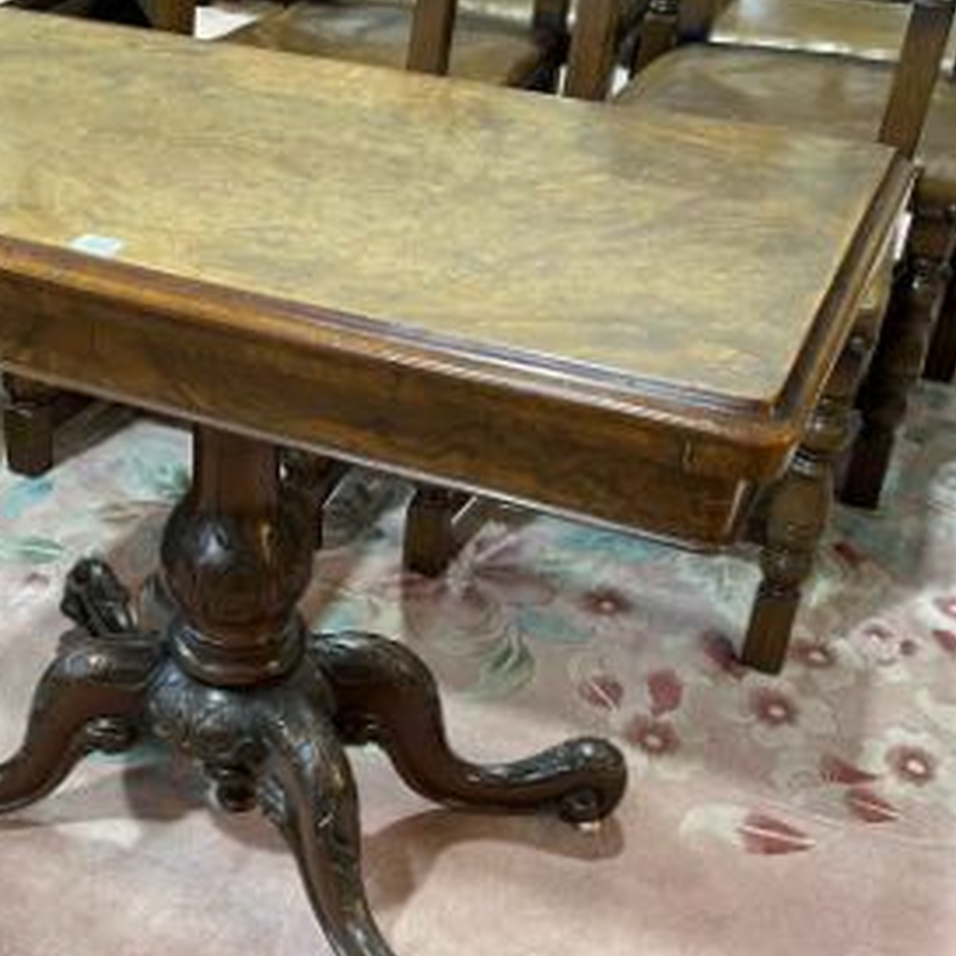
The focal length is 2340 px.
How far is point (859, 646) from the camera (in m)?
2.354
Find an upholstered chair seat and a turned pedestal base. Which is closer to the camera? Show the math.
Upholstered chair seat: pixel (817, 103), depth ≈ 246.0 cm
Turned pedestal base: pixel (253, 726), depth ≈ 193.5 cm
Depths: 193.5 < 246.0
Closer: turned pedestal base
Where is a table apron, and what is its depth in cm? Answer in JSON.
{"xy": [236, 372], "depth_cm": 152.8}
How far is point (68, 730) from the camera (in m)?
2.013
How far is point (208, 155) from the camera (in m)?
1.691
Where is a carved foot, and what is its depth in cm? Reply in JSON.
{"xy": [341, 891], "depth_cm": 189.9}
